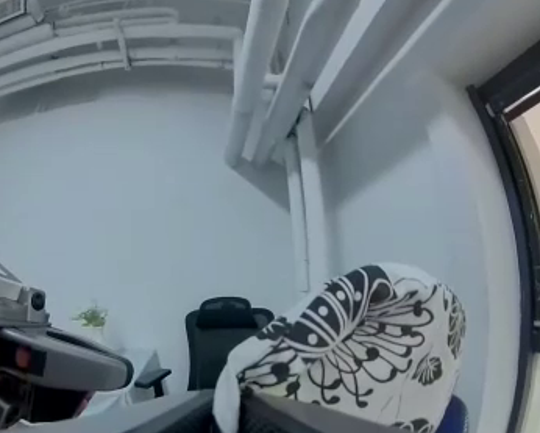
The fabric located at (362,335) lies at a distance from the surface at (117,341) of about 1574 mm.
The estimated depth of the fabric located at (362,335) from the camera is 124 mm.
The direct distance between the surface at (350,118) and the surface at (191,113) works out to 1197 mm.
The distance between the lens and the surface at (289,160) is 1417 mm.
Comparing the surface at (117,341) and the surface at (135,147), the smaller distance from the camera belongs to the surface at (117,341).
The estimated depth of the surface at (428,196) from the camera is 769 mm.
